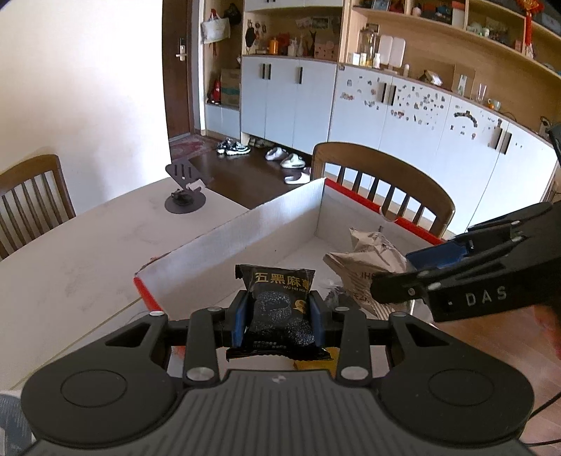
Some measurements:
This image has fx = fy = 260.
**Estimate the camera's range to pixel 268,9. Roughly is fine. Use a full sentence.**
Pixel 268,9 is at a depth of 1.6 m.

**How much distance separates the camera from pixel 284,113? Roughly is fine. Use a full sentence.**
The picture puts pixel 284,113 at a depth of 2.1 m.

**how far between pixel 338,120 and pixel 268,9
Roughly is fine. Use a full sentence.**
The actual distance between pixel 338,120 and pixel 268,9 is close to 1.2 m.

